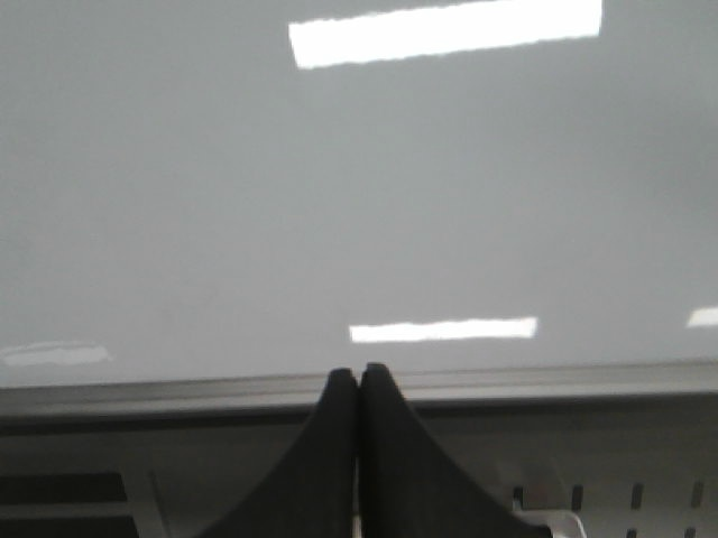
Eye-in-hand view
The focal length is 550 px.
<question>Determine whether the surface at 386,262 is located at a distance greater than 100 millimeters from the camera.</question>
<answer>Yep</answer>
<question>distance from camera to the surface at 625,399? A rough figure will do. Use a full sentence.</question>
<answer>By my estimate, the surface at 625,399 is 293 millimeters from the camera.</answer>
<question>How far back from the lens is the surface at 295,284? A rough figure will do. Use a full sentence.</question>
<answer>The estimated depth of the surface at 295,284 from the camera is 323 millimeters.</answer>
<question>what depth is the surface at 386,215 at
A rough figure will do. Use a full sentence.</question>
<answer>The picture puts the surface at 386,215 at a depth of 325 millimeters.</answer>
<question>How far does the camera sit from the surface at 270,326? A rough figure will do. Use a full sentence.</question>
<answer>The camera's distance to the surface at 270,326 comes out to 320 millimeters.</answer>
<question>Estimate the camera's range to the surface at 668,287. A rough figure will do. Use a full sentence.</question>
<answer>The surface at 668,287 lies at roughly 304 millimeters from the camera.</answer>
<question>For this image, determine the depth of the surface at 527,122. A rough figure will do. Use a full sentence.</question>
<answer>Along the camera's viewing axis, the surface at 527,122 is 325 millimeters out.</answer>
